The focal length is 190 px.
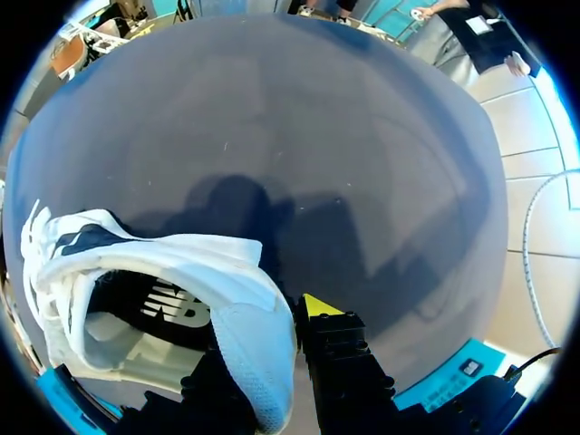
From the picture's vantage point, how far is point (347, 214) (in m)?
0.168

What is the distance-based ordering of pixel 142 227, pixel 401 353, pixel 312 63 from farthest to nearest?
pixel 401 353 > pixel 312 63 > pixel 142 227

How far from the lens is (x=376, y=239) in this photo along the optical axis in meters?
0.174

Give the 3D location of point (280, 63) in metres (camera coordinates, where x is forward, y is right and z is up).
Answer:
(0.155, -0.009, 0.171)

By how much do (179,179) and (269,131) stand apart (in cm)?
8.8

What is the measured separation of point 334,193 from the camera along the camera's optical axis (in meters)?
0.166

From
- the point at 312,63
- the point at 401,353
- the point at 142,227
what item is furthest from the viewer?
the point at 401,353

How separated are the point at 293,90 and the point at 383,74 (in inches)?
5.77

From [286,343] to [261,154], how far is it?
0.139 meters

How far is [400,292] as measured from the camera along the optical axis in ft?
0.597

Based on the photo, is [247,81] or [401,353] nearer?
[247,81]

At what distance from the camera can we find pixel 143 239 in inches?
5.23

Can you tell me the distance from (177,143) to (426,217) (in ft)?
0.911

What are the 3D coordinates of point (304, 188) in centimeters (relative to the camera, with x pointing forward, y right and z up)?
(16.0, 1.4, 2.9)

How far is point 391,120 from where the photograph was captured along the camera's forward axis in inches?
7.07

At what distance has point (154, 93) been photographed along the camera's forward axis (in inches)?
5.15

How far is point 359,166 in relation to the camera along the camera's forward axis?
0.170 metres

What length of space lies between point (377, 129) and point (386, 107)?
0.141 feet

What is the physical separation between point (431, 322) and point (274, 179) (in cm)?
29.7

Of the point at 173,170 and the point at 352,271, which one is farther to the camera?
the point at 352,271

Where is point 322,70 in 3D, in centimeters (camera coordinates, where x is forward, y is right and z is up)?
(16.4, 3.8, 17.1)

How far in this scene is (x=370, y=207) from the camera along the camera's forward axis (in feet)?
0.565

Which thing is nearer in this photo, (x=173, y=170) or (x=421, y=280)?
(x=173, y=170)
